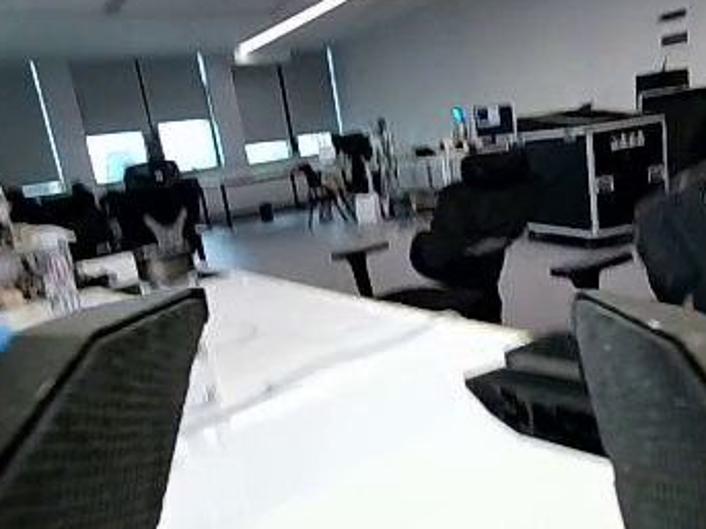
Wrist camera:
sensor-to-pixel (x=457, y=350) distance	30.1 inches
sensor-to-pixel (x=439, y=355) distance	30.2 inches
sensor-to-pixel (x=396, y=340) distance	32.9 inches
sensor-to-pixel (x=455, y=332) distance	32.9 inches
sensor-to-pixel (x=68, y=392) distance	2.6 inches
sensor-to-pixel (x=130, y=480) distance	3.0 inches
pixel (x=231, y=365) observed depth	33.6 inches
